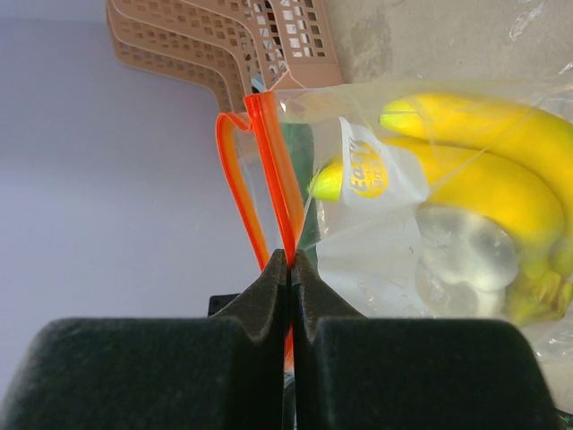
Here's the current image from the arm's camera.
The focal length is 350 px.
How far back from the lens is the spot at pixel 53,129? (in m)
approx. 0.65 metres

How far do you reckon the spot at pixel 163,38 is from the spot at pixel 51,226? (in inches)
approx. 16 inches

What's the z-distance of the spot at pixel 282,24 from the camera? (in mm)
approx. 496 millimetres

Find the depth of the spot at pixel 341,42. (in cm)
approx. 51 centimetres

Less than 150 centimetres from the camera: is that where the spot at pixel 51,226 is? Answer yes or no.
yes

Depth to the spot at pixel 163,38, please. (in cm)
approx. 66 centimetres

